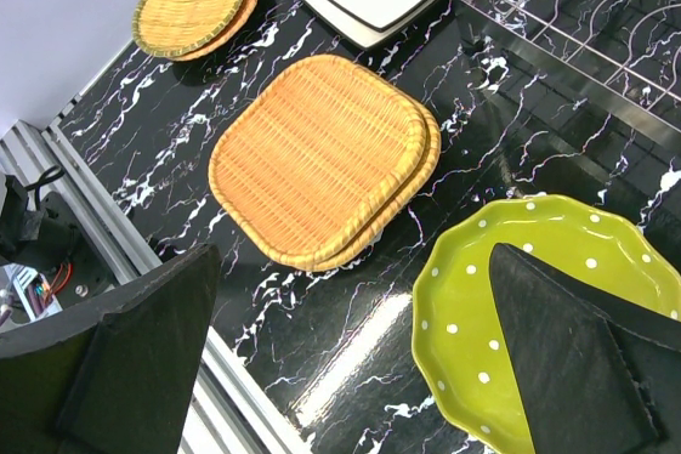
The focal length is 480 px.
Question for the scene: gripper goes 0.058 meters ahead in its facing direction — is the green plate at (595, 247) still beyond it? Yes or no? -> yes
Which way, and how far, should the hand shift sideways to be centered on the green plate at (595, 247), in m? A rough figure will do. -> right 0.18 meters
